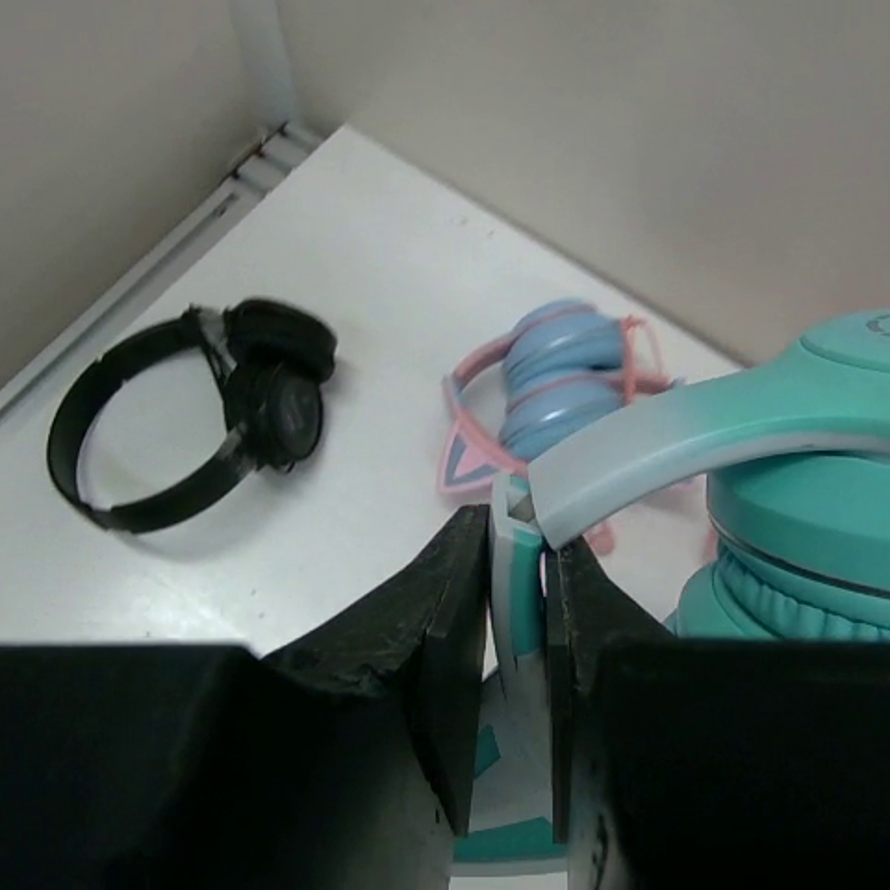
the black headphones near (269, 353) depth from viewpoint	44.7cm
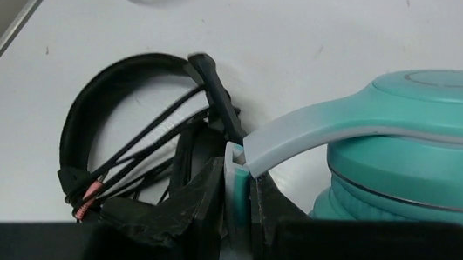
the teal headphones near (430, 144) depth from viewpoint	10.7cm
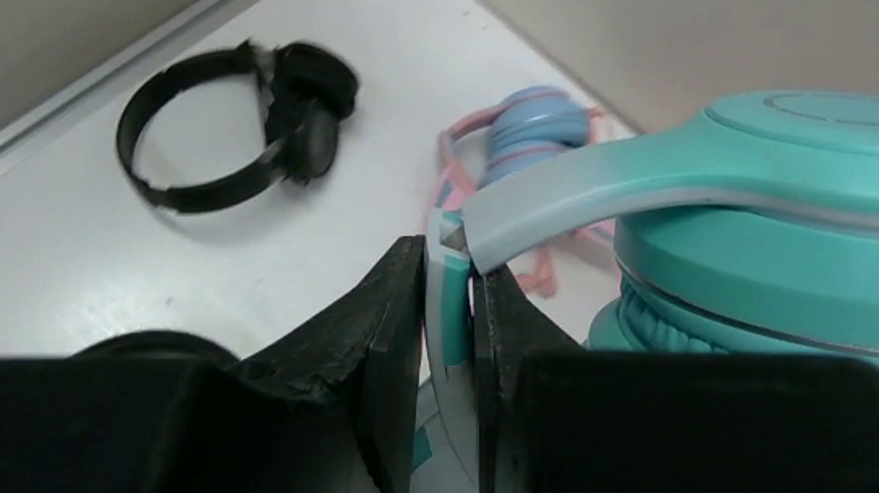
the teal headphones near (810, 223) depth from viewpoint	10.6cm
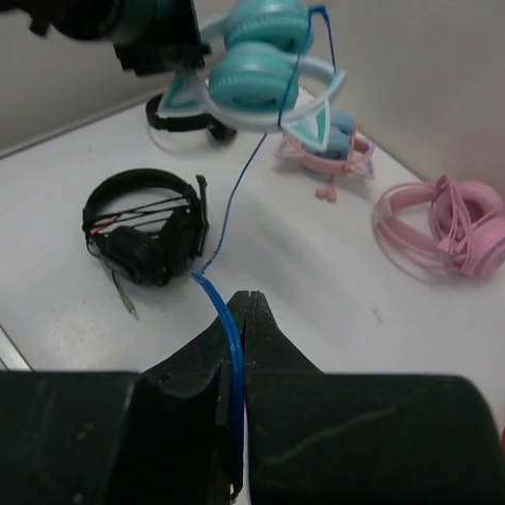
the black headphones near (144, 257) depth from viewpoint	49.3cm
